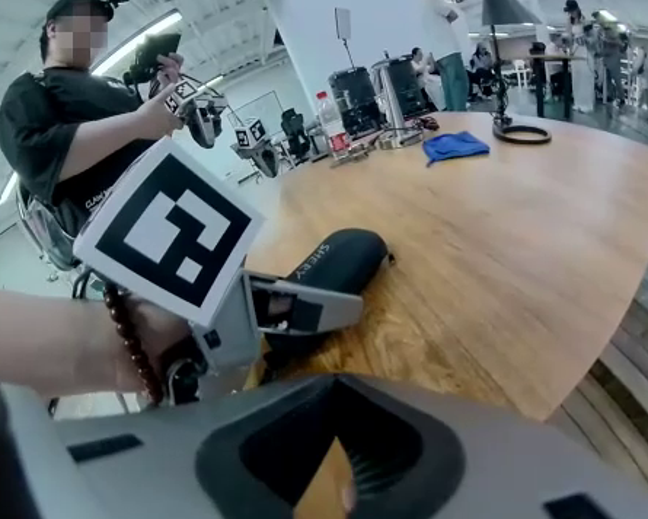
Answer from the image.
**Report the point-to-point distance between the surface at (456,315) and the case located at (335,257). In cm, please.**
12.7 cm

**Hey, which is nearer the camera, the surface at (456,315) or the case located at (335,257)?**
The surface at (456,315)

**For this image, determine the depth of the surface at (195,233). In cm, please.**
9.1 cm

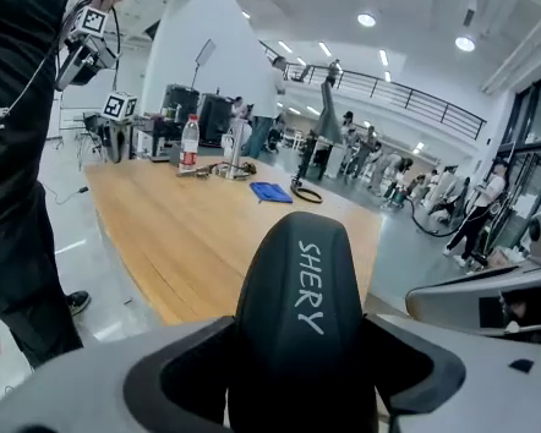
**Report the point-to-point distance between the surface at (233,332) and the wooden table located at (213,239). In cm, please.**
33.0 cm

**Hey, which is nearer the camera, the case located at (304,339) or the wooden table located at (213,239)?**
The case

**For this image, determine the depth of the surface at (233,332). In cm, please.**
9.2 cm

